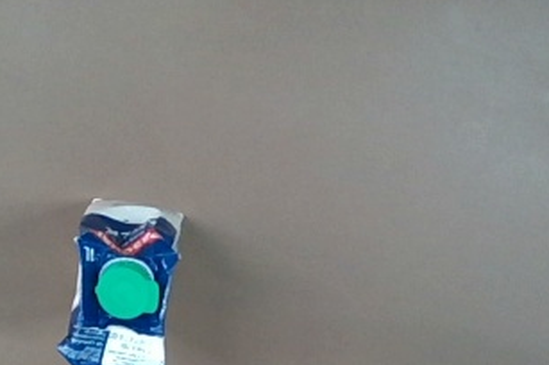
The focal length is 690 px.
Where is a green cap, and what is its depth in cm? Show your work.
Location: (126, 287)
Opposite edges: (97, 288), (158, 288)
Span in pixels = 158 - 97 = 61 px
Actual span ≈ 3.4 cm
Depth = focal length * actual span / span in pixels = 690 * 3.4 / 61 = 38.5 cm
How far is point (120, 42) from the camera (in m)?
0.538
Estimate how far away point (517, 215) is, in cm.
58.0
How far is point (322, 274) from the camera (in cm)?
58.4
